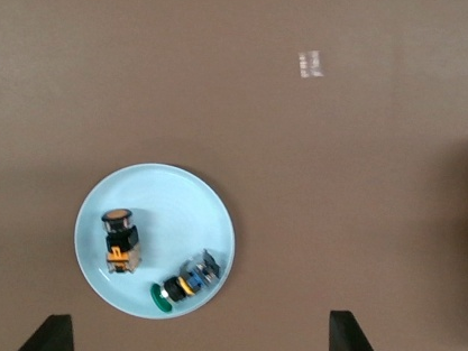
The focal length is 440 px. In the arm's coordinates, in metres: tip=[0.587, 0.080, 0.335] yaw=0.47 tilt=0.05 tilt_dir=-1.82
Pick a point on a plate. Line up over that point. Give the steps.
Plate: pixel (181, 220)
Spot straight below the gripper: (232, 175)
Gap right in the image ≈ -0.062 m
Gap up in the image ≈ -0.054 m
Image right, in the arm's axes = (cos(yaw), sin(yaw)) = (cos(0.47), sin(0.47)) = (0.892, 0.453)
Image up, in the arm's axes = (-sin(yaw), cos(yaw)) = (-0.453, 0.892)
Move = gap right × image right + gap up × image up = -0.062 × (0.892, 0.453) + (-0.054) × (-0.453, 0.892) = (-0.031, -0.076) m
Target = tip + move = (0.587, 0.080) + (-0.031, -0.076) = (0.556, 0.004) m
Distance to move = √((-0.031)² + (-0.076)²) = 0.082 m
Lined up already (within 0.02 m)? 0.082 ≥ 0.02, so no
